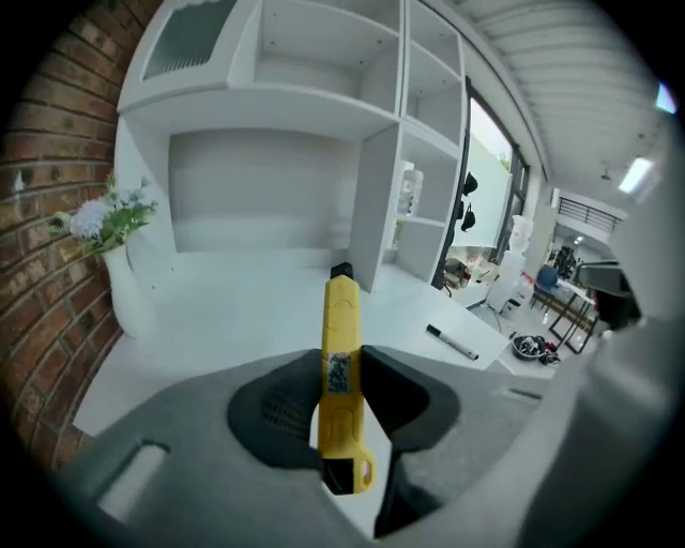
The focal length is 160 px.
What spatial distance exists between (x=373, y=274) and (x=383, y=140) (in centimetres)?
40.8

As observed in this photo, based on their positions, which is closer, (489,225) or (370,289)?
(370,289)

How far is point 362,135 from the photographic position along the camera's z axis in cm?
44.2

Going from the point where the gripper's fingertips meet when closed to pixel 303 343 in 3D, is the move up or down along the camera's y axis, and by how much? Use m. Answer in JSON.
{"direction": "down", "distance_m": 0.098}

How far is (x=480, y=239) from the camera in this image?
1.844 metres

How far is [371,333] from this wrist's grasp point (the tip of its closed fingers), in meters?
0.271

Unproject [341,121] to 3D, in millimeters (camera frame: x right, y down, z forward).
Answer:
(2, -420, 362)

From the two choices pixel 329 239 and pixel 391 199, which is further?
pixel 329 239

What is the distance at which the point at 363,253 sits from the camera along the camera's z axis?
55.6cm

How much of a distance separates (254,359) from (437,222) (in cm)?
64.5

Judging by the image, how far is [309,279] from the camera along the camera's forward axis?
0.555 meters

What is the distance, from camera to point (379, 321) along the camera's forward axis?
397 millimetres

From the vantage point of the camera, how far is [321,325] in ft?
1.188

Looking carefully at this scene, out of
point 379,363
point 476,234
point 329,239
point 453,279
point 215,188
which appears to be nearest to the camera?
point 379,363

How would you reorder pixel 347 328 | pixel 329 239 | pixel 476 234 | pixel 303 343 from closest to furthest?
pixel 347 328 → pixel 303 343 → pixel 329 239 → pixel 476 234

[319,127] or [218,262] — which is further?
[218,262]

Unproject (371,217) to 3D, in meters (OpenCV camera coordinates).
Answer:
(0.097, -0.163, 0.489)

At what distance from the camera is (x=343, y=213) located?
694 mm

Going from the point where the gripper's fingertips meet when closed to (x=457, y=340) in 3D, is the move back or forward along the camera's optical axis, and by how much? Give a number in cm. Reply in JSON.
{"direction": "forward", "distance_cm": 22.9}

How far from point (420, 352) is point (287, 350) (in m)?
0.278

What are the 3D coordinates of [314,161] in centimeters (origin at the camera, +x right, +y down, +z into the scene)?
(-10.5, -42.5, 55.8)

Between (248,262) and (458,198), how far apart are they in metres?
1.740

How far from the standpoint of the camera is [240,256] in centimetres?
53.8

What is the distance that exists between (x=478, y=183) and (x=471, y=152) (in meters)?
0.392

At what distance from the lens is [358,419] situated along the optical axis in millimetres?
81

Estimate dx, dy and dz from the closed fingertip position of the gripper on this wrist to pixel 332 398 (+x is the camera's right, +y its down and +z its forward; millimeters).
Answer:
(-14, 31, -22)

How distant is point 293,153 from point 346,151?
0.213m
